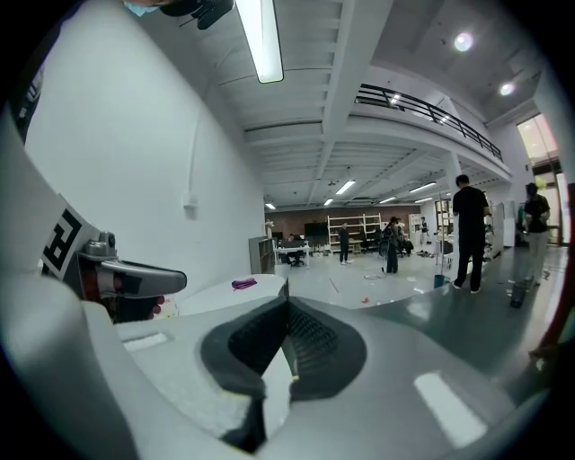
From the lens, point 293,211 is about 5.2 meters away.
In this image, the depth of point 407,252 is roughly 4.2 meters.
Of point 402,253 and point 218,200, the lower depth value goes to point 218,200.
Point 402,253 and point 218,200 are 5.9 meters apart.
Checking point 340,175 against point 260,109, the one with less depth is point 260,109.
The range from the camera to point 367,234 is 5.0 meters.
